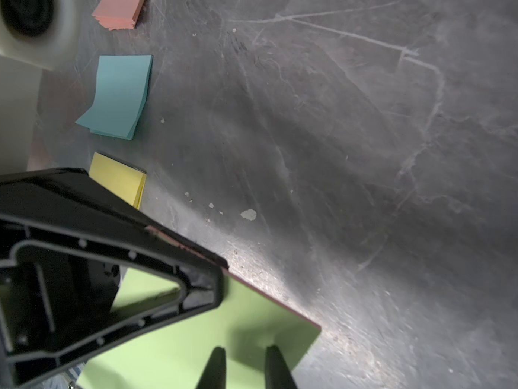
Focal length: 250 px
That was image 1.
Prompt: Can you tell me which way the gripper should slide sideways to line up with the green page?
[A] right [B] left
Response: [B]

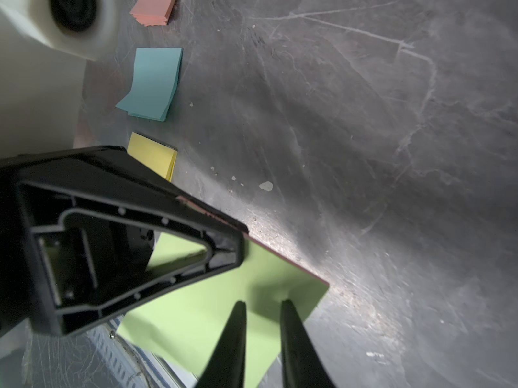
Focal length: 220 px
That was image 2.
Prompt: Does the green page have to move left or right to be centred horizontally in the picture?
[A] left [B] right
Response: [B]

